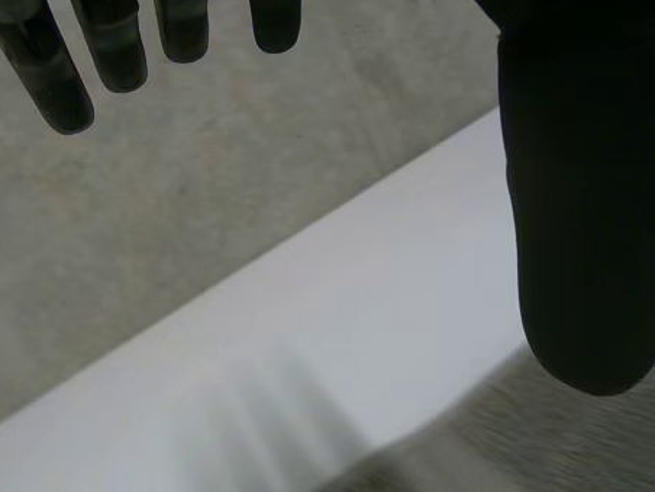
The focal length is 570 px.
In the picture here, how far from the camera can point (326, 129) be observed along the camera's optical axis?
1.964 feet

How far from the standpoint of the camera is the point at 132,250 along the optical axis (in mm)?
546

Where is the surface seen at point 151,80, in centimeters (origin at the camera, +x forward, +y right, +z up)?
(52.1, -16.2, 15.2)

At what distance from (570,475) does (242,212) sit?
41.5 cm

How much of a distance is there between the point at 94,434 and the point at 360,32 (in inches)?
17.82

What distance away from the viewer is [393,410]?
0.310 metres

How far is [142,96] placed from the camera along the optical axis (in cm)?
52.1

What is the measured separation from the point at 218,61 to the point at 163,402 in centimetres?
31.7

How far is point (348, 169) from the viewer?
24.35 inches

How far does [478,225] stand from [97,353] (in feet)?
1.255

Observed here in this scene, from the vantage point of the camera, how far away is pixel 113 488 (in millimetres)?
359

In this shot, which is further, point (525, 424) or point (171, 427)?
point (171, 427)

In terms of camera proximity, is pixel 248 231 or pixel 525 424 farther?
pixel 248 231

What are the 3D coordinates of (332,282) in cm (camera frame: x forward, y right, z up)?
(47.2, 0.4, -3.0)

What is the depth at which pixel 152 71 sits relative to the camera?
0.520 meters

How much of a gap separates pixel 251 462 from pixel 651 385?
0.686ft

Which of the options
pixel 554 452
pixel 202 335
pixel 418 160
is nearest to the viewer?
pixel 554 452

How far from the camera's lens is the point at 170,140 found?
539 mm

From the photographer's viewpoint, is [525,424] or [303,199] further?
[303,199]

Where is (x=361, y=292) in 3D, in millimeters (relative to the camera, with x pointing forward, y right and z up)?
(436, 26, -36)

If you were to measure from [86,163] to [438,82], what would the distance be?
0.379 metres

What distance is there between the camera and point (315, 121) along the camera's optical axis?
1.941 ft

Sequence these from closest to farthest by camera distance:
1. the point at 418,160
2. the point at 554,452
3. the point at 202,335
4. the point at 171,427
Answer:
the point at 554,452
the point at 171,427
the point at 202,335
the point at 418,160
